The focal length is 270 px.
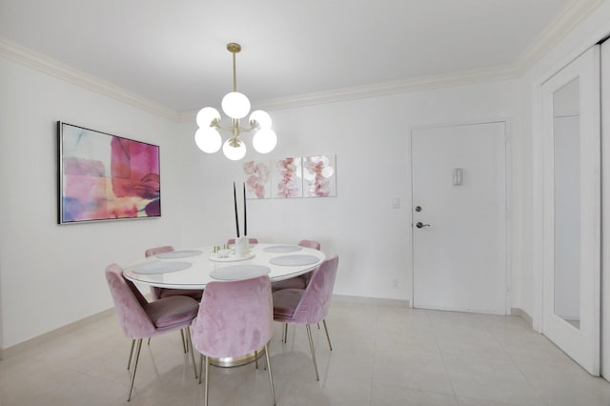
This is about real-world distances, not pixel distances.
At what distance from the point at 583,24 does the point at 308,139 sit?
7.86 ft

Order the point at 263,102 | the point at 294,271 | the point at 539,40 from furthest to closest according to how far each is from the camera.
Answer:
1. the point at 263,102
2. the point at 539,40
3. the point at 294,271

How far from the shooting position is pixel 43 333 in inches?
91.5

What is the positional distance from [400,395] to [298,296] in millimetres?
854

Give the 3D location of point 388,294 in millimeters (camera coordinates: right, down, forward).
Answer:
(933, 1029, 3055)

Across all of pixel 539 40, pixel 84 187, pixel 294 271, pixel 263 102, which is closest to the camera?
pixel 294 271

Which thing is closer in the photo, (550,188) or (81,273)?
(550,188)

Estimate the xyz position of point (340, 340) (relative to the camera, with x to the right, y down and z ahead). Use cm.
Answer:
(30, 115, 228)

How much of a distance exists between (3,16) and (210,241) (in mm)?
2739

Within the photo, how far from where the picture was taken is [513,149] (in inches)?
106

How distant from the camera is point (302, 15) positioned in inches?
74.4

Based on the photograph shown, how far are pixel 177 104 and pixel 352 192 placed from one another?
2.50 meters

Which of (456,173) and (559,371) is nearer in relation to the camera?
(559,371)

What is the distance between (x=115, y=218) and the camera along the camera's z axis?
295cm

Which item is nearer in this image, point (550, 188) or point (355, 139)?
point (550, 188)

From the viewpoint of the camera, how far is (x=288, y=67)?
2602mm

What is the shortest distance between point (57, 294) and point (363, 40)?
3430 mm

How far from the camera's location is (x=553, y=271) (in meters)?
2.17

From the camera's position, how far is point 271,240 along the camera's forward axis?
348 cm

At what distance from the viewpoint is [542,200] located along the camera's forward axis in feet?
7.50

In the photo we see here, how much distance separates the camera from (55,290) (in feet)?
7.97

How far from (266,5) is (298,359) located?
2462mm

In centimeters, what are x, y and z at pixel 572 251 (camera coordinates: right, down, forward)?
(196, 35, 200)
